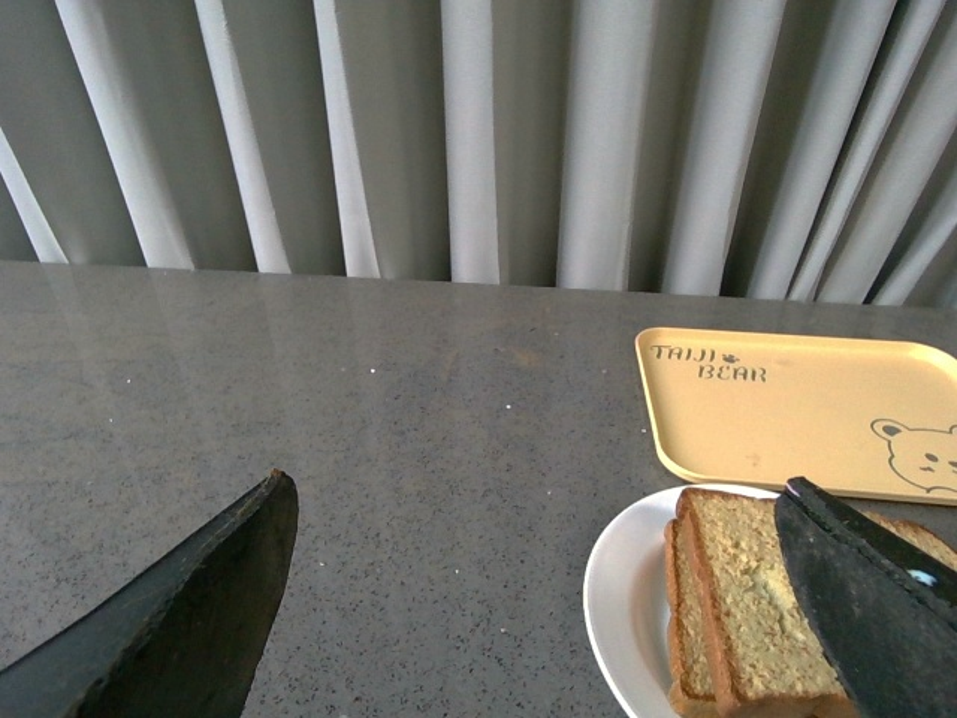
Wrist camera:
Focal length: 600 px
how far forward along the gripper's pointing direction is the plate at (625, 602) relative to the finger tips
Still 14.2 cm.

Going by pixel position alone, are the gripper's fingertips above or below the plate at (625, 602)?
The gripper's fingertips appear above the plate at (625, 602) in the image.

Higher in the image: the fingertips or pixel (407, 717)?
The fingertips are higher in the image.

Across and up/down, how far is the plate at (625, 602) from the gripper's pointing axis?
The gripper should go 7.3 cm to the right and 20.9 cm down.

